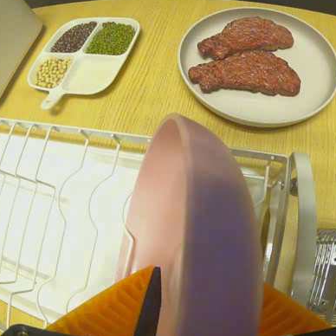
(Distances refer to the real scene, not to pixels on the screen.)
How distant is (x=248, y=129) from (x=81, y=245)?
0.231m

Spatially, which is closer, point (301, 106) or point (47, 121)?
point (301, 106)

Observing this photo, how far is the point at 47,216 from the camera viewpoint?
0.302m

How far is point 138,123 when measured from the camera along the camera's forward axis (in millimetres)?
330

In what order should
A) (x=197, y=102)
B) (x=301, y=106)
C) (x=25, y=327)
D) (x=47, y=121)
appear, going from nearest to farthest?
1. (x=25, y=327)
2. (x=301, y=106)
3. (x=197, y=102)
4. (x=47, y=121)

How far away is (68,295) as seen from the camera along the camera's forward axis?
0.872 ft

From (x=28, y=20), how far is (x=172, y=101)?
320 millimetres

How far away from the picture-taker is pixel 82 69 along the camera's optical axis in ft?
1.210

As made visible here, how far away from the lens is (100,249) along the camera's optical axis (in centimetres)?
27.8

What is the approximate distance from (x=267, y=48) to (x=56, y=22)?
15.40 inches

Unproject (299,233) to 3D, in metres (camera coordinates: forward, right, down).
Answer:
(0.143, 0.073, 0.043)

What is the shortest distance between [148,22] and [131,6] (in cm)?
7.4

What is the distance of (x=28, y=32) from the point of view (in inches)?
15.42

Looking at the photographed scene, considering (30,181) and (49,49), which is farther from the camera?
(49,49)

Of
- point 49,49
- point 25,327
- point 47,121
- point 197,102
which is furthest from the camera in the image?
point 49,49

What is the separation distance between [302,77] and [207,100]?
0.417 feet

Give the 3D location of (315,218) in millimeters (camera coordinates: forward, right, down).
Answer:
(144, 83, 34)

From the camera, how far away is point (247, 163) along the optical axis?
284 millimetres

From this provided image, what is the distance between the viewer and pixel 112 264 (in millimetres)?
270

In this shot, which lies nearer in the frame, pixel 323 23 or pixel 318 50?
pixel 318 50

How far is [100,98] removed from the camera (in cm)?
35.5

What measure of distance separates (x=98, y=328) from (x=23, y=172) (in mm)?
295

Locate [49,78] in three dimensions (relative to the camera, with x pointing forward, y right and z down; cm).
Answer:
(37.5, -17.8, -14.9)
